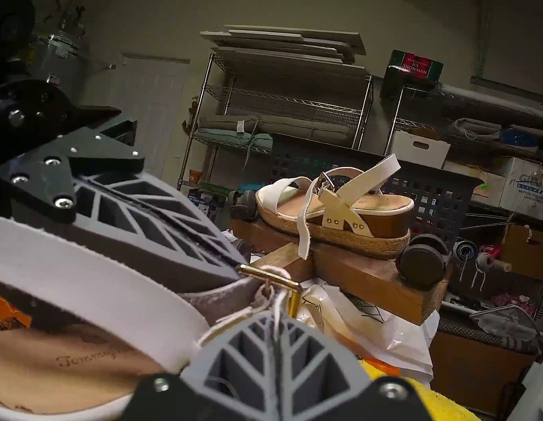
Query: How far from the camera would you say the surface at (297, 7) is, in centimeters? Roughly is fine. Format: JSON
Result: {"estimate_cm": 268}
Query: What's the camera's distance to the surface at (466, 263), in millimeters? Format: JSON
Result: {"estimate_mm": 1894}
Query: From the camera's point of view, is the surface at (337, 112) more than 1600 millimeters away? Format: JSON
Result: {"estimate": true}
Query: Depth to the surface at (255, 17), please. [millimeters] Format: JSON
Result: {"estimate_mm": 2782}
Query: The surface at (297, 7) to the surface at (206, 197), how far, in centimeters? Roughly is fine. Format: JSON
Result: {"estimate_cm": 174}
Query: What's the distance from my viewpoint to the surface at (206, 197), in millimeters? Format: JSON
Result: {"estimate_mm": 2580}
